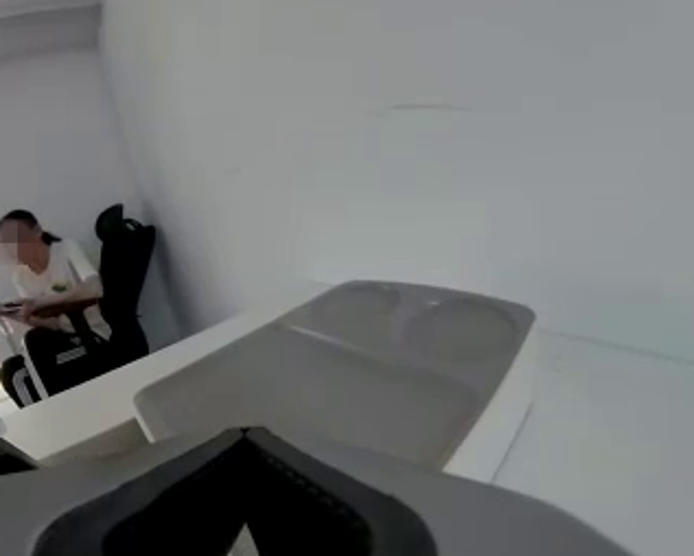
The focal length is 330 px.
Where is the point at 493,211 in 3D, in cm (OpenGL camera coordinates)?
(16.3, 7.1, -36.8)

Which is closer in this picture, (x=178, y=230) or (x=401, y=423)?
(x=401, y=423)

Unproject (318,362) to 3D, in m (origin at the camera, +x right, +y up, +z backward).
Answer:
(-0.018, -0.057, -0.222)

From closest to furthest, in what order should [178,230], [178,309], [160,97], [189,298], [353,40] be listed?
1. [353,40]
2. [160,97]
3. [178,230]
4. [189,298]
5. [178,309]

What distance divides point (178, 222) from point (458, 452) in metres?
1.232

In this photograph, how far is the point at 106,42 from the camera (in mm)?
1104

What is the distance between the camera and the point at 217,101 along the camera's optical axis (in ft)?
2.140

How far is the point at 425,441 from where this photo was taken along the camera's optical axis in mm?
149

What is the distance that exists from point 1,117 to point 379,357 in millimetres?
2080

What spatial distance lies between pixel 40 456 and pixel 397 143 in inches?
22.14

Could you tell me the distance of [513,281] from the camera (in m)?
0.380

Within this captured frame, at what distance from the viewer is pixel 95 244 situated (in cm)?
140.7

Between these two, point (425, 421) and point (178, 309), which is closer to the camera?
point (425, 421)

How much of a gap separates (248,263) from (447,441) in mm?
749

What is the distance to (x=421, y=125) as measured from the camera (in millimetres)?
385

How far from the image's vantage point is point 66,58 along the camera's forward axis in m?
1.148

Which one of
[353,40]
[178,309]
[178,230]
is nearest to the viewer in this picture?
[353,40]

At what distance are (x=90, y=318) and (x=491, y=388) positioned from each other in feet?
4.707

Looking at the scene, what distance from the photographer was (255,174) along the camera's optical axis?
0.657m

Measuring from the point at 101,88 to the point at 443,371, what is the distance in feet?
6.785

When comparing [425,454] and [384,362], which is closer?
[425,454]

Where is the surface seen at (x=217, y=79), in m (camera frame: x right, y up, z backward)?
(-0.263, 0.445, -0.623)

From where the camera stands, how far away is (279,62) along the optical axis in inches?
19.28
